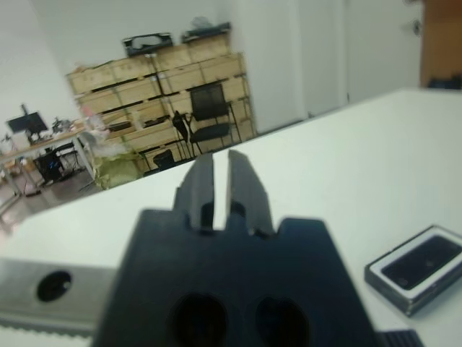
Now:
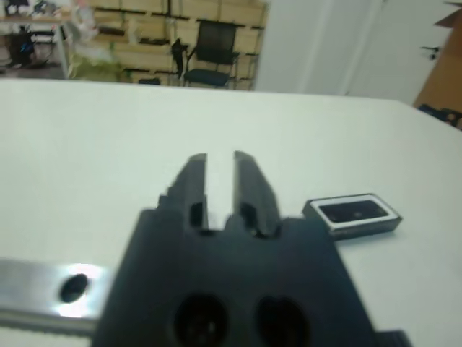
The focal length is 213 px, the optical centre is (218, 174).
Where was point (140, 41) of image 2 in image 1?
[145, 125]
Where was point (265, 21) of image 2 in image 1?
[244, 66]
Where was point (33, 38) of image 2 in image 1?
[58, 153]
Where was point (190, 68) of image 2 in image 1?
[193, 130]
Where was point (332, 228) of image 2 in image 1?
[408, 300]
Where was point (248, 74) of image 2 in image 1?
[246, 115]
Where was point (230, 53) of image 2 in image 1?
[223, 104]
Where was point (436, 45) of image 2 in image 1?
[414, 19]
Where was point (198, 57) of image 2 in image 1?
[197, 119]
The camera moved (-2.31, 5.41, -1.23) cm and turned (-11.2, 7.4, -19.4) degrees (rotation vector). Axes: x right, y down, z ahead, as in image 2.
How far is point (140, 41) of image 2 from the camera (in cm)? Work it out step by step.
Match in image 1: (145, 125)
Lens distortion: small
Corrected for the turn = (145, 125) rotated by (11.2, -7.4, 19.4) degrees = (137, 45)
Shift in y = 45 - 41 = 4 px, too small to triangulate
Depth by eye: about 224.1 cm
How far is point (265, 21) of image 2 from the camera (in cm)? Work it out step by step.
Match in image 1: (244, 66)
Lens distortion: small
Corrected for the turn = (244, 66) rotated by (11.2, -7.4, 19.4) degrees = (264, 23)
Shift in y = 23 - 21 = 2 px, too small to triangulate
Depth by eye: about 225.9 cm
